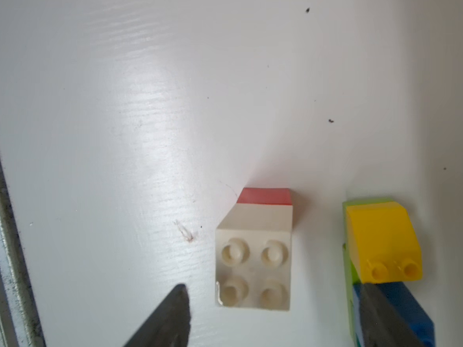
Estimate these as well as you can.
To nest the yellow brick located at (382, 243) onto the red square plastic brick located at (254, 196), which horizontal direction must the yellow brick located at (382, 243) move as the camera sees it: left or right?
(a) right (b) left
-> b
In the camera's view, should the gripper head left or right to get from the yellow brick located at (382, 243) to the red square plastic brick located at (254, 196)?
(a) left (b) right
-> a
